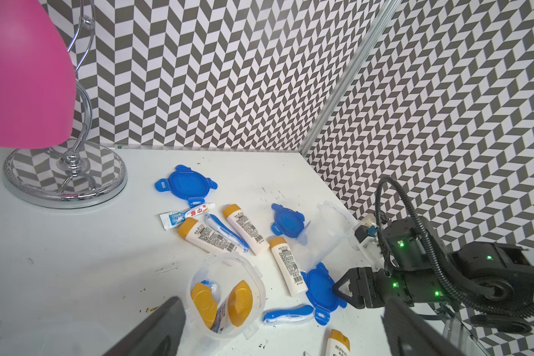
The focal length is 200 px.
Q1. Is the toothpaste tube at [174, 217] positioned to the left or right of the gripper in this frame?
1. right 2. left
A1. 2

Q2. Along the tool's pointing axis, how far past the tip is the white bottle at [279, 247]?
1. 28 cm 2. 53 cm 3. 100 cm
A2. 1

Q3. Could you tell me how far to the left or right the white bottle at [279, 247] is from the fingers? (in centimetres) Round it.
A3. Right 1 cm

Q4. How far must the jaws travel forward to reach the level of the toothpaste tube at [174, 217]?
1. 25 cm 2. 14 cm
A4. 1

